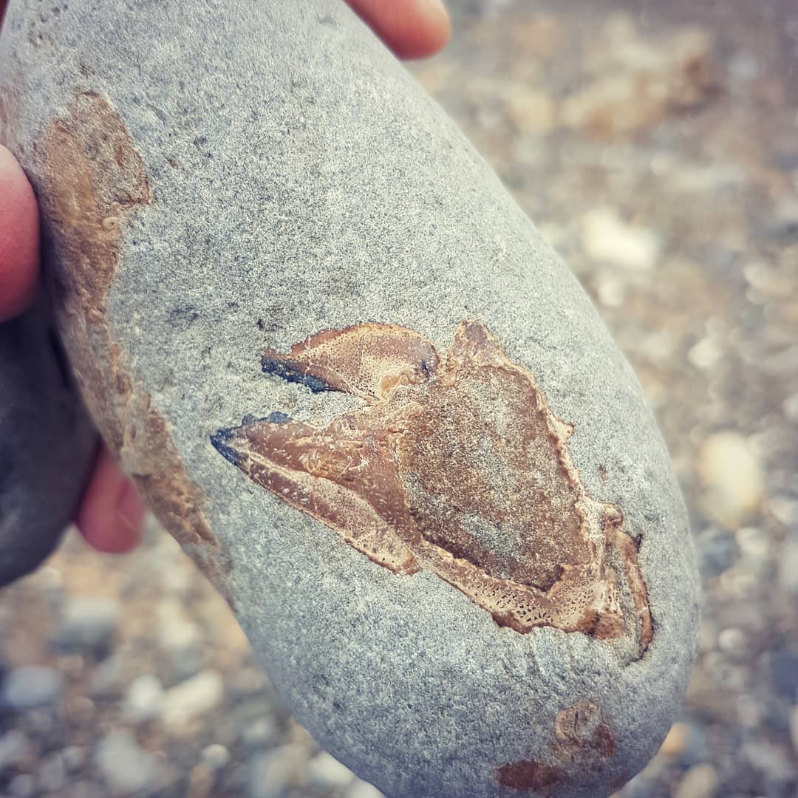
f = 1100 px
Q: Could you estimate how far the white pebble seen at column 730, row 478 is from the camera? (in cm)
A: Depth: 46.0 cm.
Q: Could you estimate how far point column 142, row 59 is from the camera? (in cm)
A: Depth: 31.7 cm.
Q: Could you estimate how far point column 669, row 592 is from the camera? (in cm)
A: Depth: 32.3 cm.
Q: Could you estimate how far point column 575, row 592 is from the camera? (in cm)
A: Depth: 31.4 cm.
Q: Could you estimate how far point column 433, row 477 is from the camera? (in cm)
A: Depth: 31.4 cm.
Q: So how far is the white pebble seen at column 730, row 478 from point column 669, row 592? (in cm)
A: 15.1 cm
